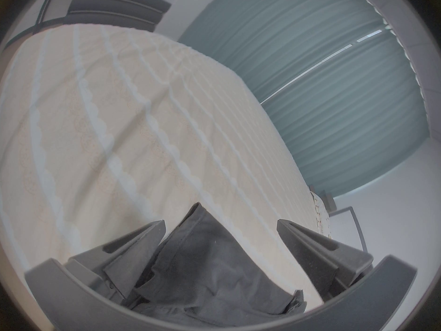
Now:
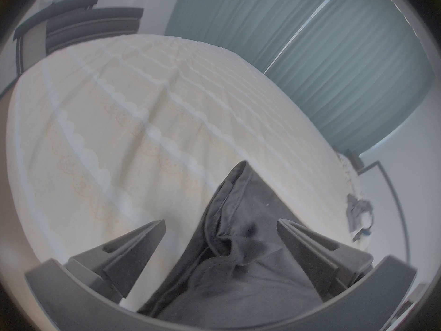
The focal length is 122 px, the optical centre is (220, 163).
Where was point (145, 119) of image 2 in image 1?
[109, 146]
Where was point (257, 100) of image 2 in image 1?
[244, 134]
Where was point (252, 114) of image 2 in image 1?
[233, 152]
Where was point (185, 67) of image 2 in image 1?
[179, 84]
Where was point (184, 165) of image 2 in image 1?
[138, 209]
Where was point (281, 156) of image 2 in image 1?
[250, 202]
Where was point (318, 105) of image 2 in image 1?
[304, 145]
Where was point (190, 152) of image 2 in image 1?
[147, 194]
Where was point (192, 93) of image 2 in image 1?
[174, 119]
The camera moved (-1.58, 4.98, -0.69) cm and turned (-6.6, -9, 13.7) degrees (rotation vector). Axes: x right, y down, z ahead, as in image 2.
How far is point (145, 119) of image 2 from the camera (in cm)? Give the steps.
Same point in image 1: (109, 146)
Lens distortion: too large to triangulate
Depth ≈ 13.0 cm
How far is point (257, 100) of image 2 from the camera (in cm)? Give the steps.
Same point in image 1: (244, 134)
Lens distortion: too large to triangulate
Depth ≈ 36.5 cm
